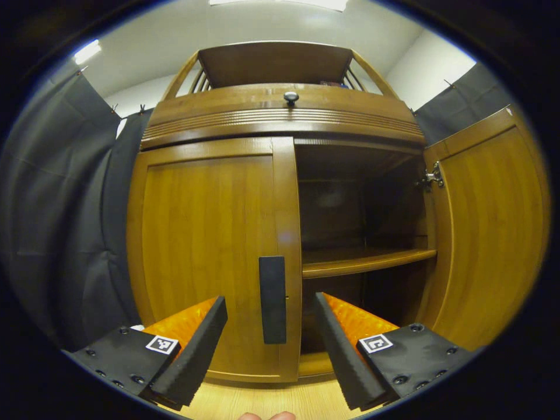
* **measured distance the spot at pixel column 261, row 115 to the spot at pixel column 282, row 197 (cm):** 16.9
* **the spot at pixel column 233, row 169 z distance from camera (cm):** 26.2
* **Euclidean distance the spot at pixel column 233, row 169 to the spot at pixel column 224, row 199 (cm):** 5.2
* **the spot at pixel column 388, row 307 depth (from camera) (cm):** 40.0
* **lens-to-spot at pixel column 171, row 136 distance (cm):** 26.7
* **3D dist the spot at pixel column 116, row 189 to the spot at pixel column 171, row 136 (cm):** 81.4
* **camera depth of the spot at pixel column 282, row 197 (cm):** 26.0
